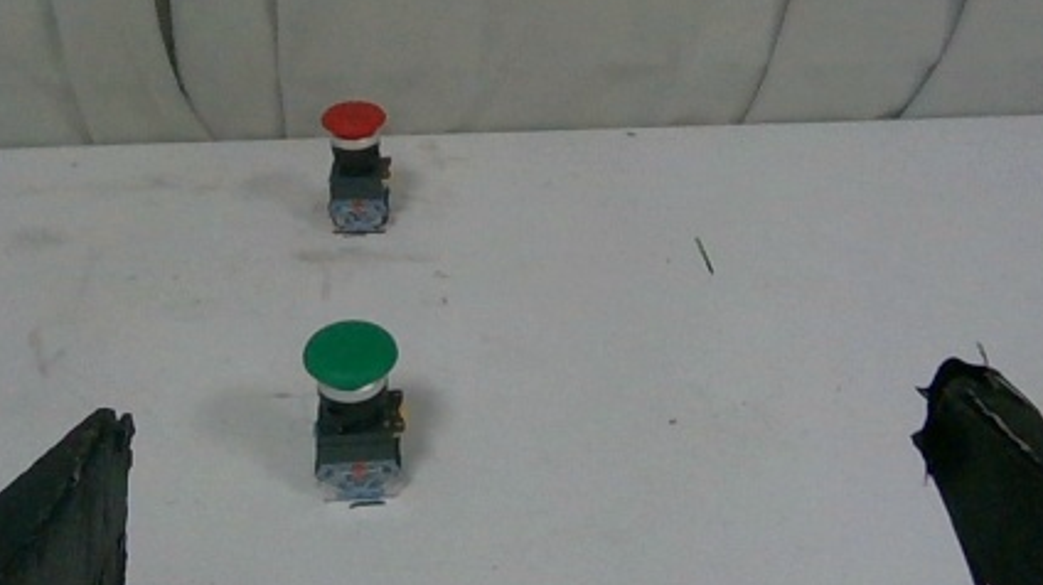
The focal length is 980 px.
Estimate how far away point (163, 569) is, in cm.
39.9
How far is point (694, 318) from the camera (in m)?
0.526
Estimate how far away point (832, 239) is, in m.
0.583
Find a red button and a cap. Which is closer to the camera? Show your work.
Red button: pixel (352, 119), depth: about 57.3 cm
Cap: pixel (352, 355), depth: about 38.8 cm
Comparison: 38.8 < 57.3
Answer: cap
